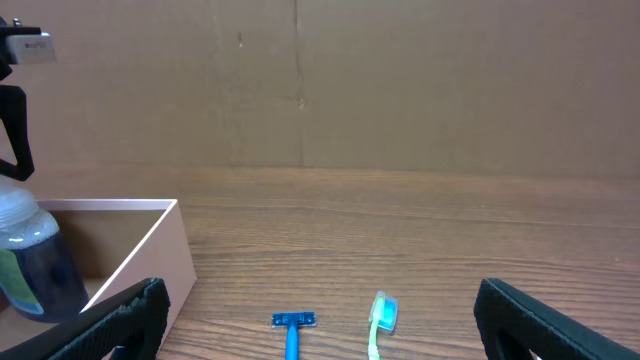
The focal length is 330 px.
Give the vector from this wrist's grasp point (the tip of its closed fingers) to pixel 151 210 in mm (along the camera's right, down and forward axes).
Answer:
(-164, -3, 226)

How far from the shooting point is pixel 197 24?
547mm

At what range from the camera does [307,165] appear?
0.640 metres

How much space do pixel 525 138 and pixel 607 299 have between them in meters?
0.317

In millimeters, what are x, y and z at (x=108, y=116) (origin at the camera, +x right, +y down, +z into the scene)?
(-417, -124, 643)

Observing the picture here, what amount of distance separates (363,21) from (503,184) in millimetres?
364

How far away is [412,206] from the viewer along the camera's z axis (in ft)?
1.642

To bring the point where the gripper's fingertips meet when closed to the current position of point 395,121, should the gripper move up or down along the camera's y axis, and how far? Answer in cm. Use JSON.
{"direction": "up", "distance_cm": 13.7}

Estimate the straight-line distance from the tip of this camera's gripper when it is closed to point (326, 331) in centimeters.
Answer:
23.3

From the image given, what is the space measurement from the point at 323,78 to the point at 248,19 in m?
0.156

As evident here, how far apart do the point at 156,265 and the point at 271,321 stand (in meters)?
0.119

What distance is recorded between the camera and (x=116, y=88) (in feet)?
2.016

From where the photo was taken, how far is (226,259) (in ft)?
1.307

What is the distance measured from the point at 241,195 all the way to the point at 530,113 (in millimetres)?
510

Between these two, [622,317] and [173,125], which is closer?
[622,317]

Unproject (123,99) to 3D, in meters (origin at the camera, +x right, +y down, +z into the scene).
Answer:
(-0.375, -0.153, 0.623)

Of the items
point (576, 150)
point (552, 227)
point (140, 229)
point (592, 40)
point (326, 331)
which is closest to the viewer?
point (326, 331)

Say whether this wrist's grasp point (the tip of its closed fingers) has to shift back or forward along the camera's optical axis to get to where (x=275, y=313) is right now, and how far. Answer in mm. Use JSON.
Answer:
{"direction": "forward", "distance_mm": 218}

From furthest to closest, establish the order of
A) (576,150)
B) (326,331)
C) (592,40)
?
(576,150), (592,40), (326,331)

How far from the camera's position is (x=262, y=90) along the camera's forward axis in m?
0.586

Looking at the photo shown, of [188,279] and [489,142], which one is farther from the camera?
[489,142]

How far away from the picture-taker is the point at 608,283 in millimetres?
347

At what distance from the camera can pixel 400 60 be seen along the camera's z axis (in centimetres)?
53.6

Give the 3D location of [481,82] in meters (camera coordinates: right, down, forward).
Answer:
(0.273, -0.160, 0.536)

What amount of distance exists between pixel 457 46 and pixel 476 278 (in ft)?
1.189

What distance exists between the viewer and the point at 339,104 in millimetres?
581

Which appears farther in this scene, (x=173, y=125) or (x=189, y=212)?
(x=173, y=125)
